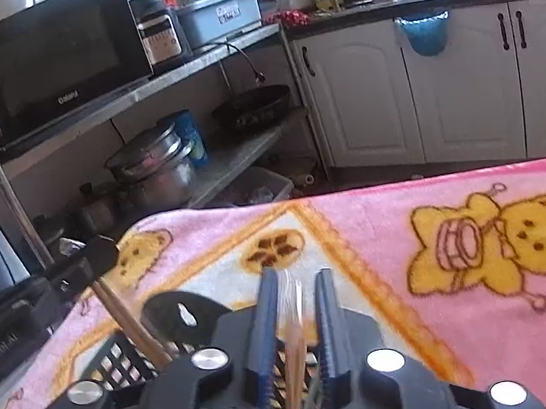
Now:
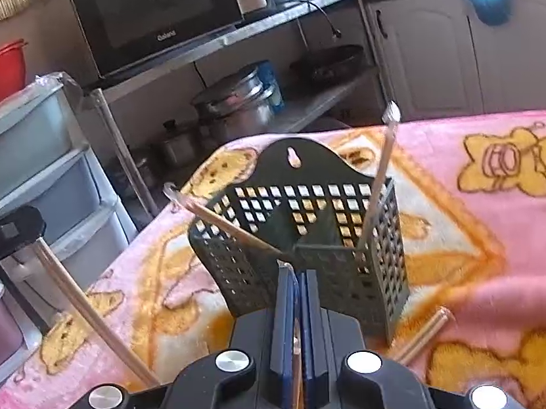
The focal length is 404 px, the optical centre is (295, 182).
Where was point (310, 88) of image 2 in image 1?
[234, 137]
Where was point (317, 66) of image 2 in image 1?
[240, 112]
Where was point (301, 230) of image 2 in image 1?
hidden
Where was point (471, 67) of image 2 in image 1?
[406, 102]
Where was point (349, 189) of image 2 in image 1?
hidden
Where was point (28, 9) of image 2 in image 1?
out of view
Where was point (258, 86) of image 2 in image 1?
[176, 143]
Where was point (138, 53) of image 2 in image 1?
[38, 120]
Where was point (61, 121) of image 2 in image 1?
out of view
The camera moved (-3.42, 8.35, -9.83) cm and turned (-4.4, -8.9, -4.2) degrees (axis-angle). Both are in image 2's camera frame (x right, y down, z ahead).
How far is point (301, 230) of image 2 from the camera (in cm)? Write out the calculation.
In image 1: hidden, so can't triangulate
Depth by eye ≈ 38.7 cm
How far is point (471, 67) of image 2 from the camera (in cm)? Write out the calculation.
In image 1: (406, 102)
Lens distortion: too large to triangulate
Depth by eye ≈ 144.5 cm
